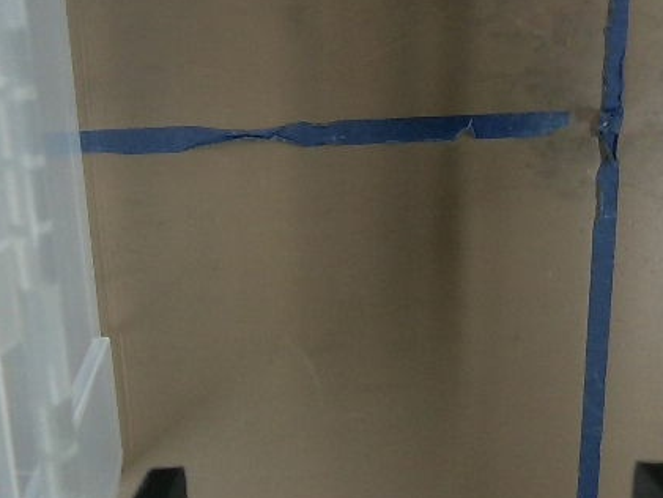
how far away is the spot at pixel (x=613, y=29) from the camera in this shot
A) 11in B) 29in C) 18in D) 7in
Answer: A
how far away is the spot at pixel (x=262, y=14) from the camera in this shot
A) 82in B) 21in C) 11in D) 42in
Answer: C
What's the depth of the spot at pixel (x=419, y=270) in this frame?
A) 12in B) 6in
Answer: A
